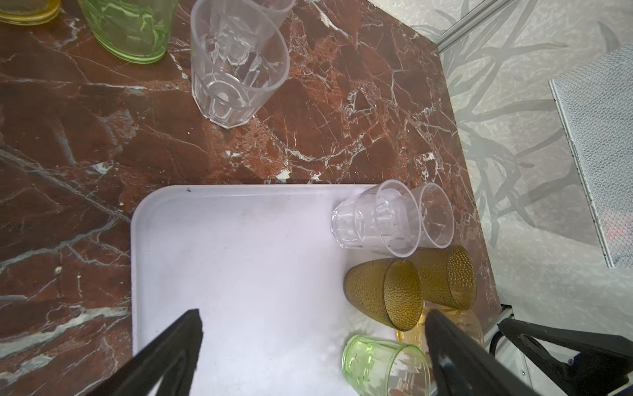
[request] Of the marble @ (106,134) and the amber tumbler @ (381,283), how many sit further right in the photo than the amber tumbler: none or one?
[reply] none
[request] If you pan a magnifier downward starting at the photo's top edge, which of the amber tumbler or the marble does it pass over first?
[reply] the marble
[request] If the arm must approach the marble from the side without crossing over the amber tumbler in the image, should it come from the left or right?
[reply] left
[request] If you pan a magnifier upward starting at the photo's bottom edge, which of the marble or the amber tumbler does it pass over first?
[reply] the amber tumbler
